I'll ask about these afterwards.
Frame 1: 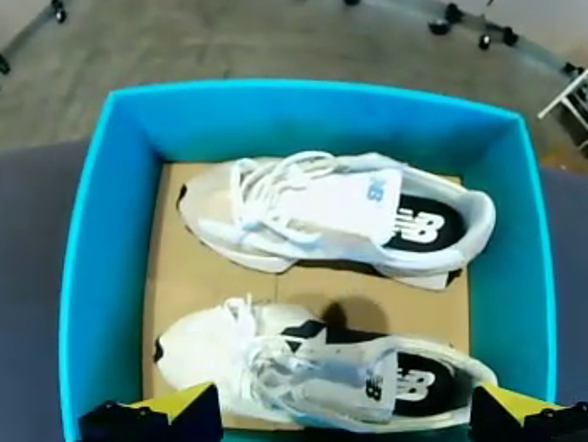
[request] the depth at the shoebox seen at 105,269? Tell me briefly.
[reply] It's about 0.275 m away.
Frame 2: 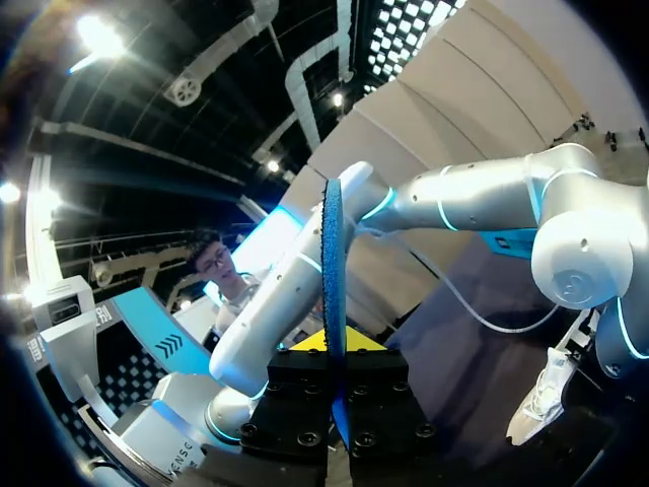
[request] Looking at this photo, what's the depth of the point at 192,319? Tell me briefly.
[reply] I'd say 3.026 m.
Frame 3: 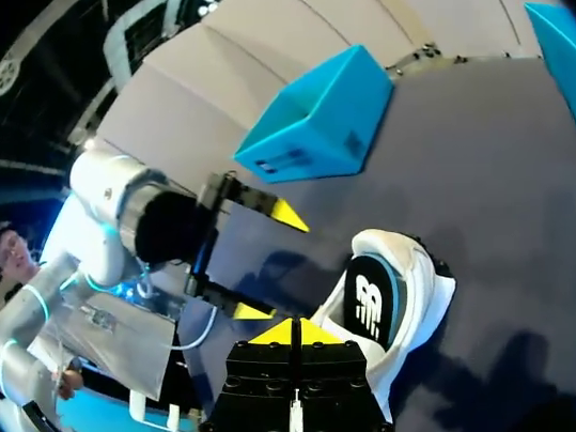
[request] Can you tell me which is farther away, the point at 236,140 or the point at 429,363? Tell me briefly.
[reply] Probably the point at 236,140.
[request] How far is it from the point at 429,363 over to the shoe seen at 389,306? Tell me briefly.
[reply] That's roughly 0.102 m.
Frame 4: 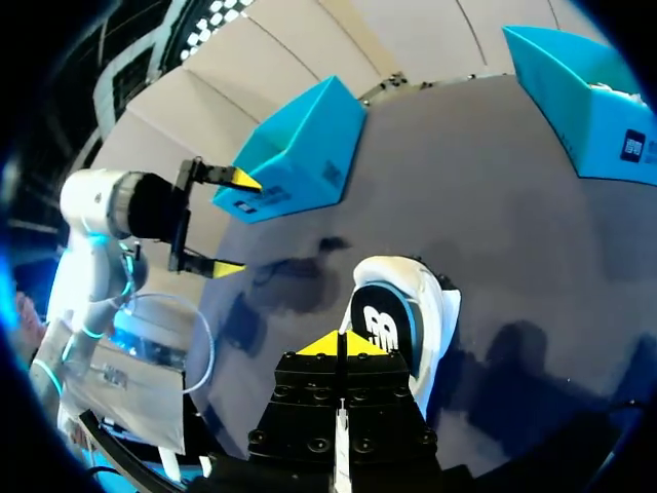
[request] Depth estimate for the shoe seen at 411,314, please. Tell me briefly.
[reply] It's about 0.144 m away.
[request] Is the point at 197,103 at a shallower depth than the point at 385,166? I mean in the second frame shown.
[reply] No.
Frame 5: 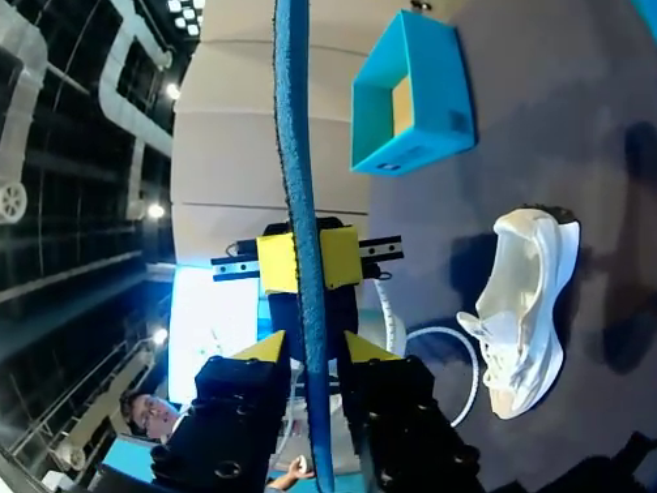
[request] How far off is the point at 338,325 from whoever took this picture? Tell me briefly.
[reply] Estimated at 0.210 m.
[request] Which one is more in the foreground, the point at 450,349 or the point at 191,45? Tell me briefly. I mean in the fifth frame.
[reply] The point at 450,349 is the nearer one.
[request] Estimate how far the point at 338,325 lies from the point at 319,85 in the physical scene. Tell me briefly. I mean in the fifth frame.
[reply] I get 2.035 m.
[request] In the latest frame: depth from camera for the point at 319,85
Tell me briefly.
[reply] Depth: 1.805 m.
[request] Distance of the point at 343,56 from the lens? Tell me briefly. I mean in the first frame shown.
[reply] Roughly 1.440 m.
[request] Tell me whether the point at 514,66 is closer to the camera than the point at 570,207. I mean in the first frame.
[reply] No.
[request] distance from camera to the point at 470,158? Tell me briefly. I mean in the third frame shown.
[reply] Estimated at 0.226 m.
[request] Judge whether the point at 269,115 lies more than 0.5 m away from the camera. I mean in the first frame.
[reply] No.
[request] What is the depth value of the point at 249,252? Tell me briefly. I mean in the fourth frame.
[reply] Estimated at 0.536 m.
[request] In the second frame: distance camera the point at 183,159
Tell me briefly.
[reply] The camera is 3.820 m from the point at 183,159.
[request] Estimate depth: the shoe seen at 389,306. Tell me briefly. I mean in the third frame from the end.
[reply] Around 0.147 m.
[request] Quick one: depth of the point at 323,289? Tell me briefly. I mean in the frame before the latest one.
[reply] The camera is 0.331 m from the point at 323,289.
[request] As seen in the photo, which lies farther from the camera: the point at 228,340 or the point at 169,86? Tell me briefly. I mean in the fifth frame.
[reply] The point at 169,86 is more distant.
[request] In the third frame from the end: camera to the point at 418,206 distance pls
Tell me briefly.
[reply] I'd say 0.266 m.
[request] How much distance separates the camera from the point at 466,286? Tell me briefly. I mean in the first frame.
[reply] Around 0.353 m.
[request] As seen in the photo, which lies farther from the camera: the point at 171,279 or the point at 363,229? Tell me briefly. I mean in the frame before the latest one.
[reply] The more distant is the point at 171,279.
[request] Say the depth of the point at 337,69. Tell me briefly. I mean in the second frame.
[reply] Approximately 4.609 m.
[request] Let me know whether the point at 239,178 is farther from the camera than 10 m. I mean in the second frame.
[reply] No.
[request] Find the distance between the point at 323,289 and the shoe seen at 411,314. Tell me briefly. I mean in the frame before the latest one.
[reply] Close to 0.203 m.
